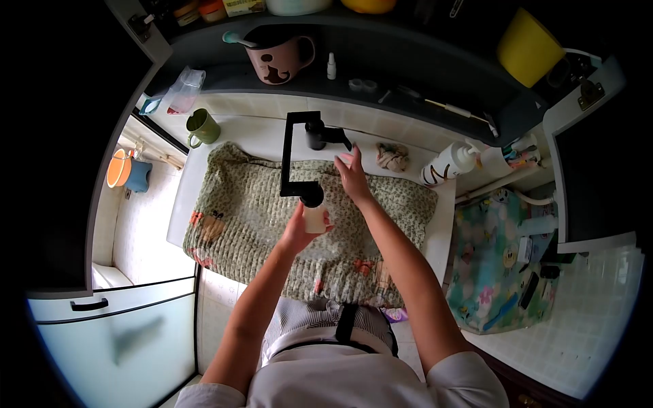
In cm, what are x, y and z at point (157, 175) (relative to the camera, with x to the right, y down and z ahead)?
(-177.8, -27.1, 155.3)

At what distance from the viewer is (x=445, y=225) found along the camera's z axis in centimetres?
55.2

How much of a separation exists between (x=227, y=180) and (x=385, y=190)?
499 mm

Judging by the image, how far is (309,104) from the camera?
51.2 centimetres

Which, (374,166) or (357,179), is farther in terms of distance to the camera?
(374,166)

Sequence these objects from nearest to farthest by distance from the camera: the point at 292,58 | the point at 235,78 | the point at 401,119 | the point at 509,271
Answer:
the point at 292,58 < the point at 235,78 < the point at 401,119 < the point at 509,271

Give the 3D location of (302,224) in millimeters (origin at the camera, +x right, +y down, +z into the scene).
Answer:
(-68, 52, 474)

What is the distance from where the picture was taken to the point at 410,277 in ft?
1.10

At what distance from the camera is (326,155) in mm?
595

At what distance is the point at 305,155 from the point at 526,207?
92.2 cm

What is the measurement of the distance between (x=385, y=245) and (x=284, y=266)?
0.21 m

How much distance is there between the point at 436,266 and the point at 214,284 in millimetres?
1558

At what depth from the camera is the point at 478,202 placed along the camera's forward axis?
0.74 m

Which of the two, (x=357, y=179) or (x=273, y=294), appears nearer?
(x=273, y=294)

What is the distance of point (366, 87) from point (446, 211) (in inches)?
17.11

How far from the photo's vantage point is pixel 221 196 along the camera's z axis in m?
0.59

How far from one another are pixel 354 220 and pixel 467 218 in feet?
1.98

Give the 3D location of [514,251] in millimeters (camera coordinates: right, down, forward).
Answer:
(700, 191, 553)

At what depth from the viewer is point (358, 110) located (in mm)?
516

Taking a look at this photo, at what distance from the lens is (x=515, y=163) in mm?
393

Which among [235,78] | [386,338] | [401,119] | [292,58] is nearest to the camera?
[292,58]

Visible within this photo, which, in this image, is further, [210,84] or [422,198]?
[422,198]

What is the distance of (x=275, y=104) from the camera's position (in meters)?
0.52
